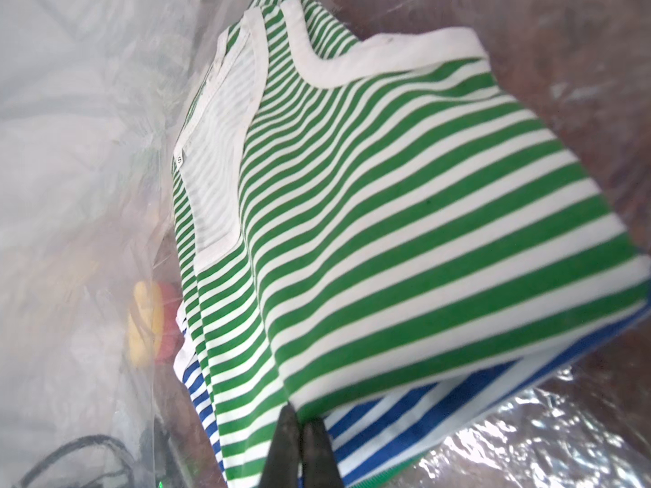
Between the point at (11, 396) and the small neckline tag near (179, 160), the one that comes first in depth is the small neckline tag near (179, 160).
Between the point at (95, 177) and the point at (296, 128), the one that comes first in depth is the point at (296, 128).
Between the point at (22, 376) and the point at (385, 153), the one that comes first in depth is the point at (385, 153).
